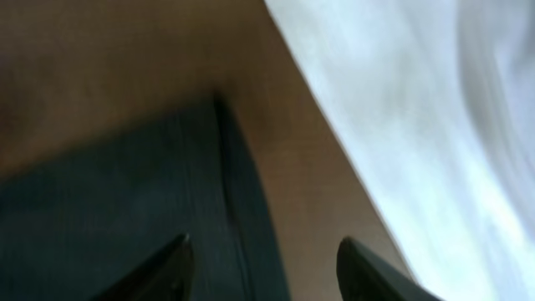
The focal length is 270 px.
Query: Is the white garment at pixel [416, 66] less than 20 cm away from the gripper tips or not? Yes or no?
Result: Yes.
